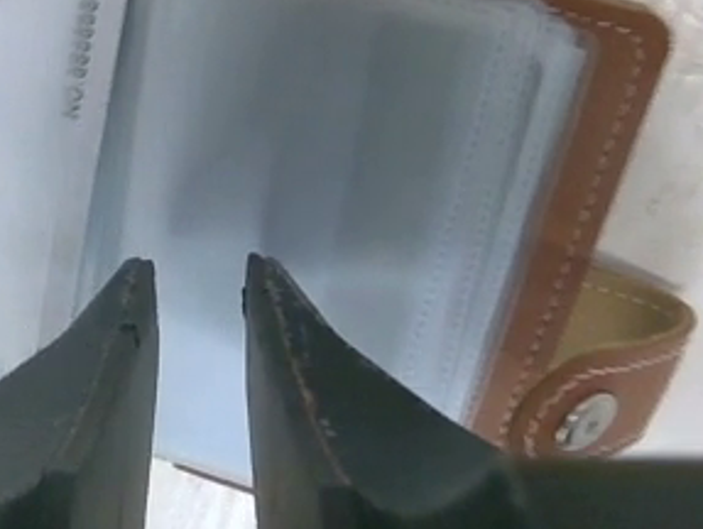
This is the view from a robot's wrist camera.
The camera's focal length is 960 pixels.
[INFO] nearer item, the spot at pixel column 353, row 366 vs the spot at pixel column 221, row 131: The spot at pixel column 353, row 366
[INFO] the spot at pixel column 606, row 172 camera range: 6.3 inches
[INFO] camera-to-spot at pixel column 432, row 121 distance: 6.1 inches
[INFO] the spot at pixel column 322, row 258 depth estimate: 6.5 inches
[INFO] Euclidean the spot at pixel column 459, row 194–the spot at pixel column 353, row 366: 2.5 inches
[INFO] measured depth of the spot at pixel column 459, row 194: 6.3 inches
[INFO] the spot at pixel column 657, row 8 distance from viewpoint: 6.1 inches
[INFO] Euclidean the spot at pixel column 657, row 8–the spot at pixel column 221, row 131: 2.8 inches
